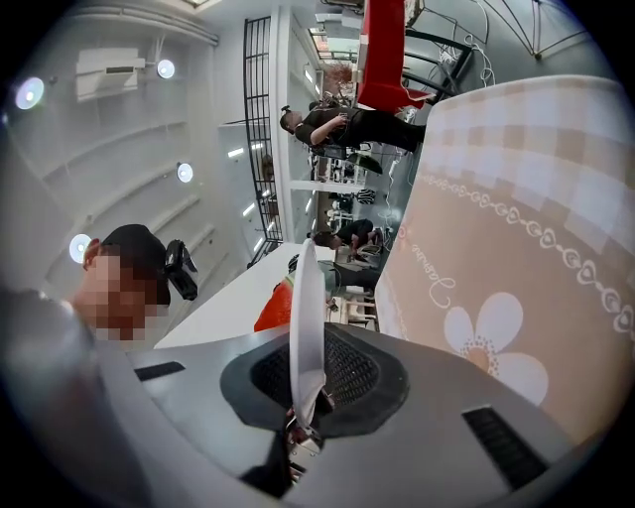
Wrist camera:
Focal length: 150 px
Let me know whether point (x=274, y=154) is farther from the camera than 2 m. yes
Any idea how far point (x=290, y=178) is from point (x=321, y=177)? 1.04 m
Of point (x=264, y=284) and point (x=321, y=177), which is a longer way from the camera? point (x=321, y=177)
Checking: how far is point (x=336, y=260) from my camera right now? 2.73 m
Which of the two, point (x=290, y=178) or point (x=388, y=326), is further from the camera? point (x=290, y=178)
